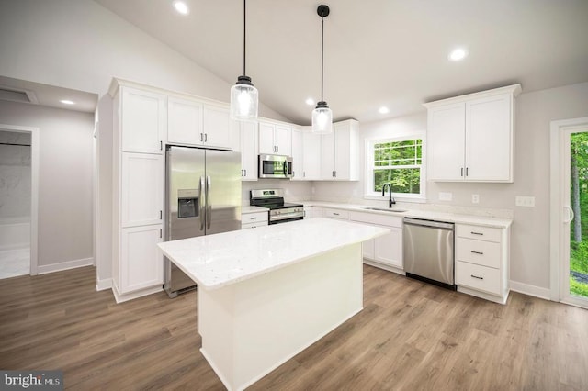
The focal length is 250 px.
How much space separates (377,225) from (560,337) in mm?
2159

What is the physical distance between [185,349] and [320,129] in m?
2.18

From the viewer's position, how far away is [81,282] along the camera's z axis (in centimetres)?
343

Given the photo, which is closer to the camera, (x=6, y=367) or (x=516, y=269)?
(x=6, y=367)

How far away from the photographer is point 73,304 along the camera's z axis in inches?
111

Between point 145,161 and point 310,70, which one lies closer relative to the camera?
point 145,161

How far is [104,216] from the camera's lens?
3.28 metres

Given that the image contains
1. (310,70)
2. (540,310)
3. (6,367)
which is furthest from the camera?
(310,70)

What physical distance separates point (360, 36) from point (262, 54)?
55.9 inches

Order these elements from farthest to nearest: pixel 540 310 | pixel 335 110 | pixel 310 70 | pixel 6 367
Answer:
1. pixel 335 110
2. pixel 310 70
3. pixel 540 310
4. pixel 6 367

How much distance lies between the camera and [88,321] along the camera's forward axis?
2477 mm

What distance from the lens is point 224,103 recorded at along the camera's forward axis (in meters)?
3.53

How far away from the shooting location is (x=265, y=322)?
174cm

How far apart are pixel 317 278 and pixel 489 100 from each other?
118 inches

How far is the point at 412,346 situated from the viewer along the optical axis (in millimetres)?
2115

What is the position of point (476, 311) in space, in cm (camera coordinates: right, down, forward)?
(198, 126, 268)

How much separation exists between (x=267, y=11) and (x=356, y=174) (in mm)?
2970

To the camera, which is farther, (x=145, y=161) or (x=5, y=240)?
(x=5, y=240)

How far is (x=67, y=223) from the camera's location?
13.0 ft

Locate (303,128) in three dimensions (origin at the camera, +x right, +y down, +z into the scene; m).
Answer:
(0.19, -1.35, 4.94)

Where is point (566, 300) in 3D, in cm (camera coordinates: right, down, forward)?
(313, 121, 284)

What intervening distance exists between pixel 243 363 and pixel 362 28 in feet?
10.8

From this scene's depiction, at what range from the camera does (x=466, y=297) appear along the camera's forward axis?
3000mm
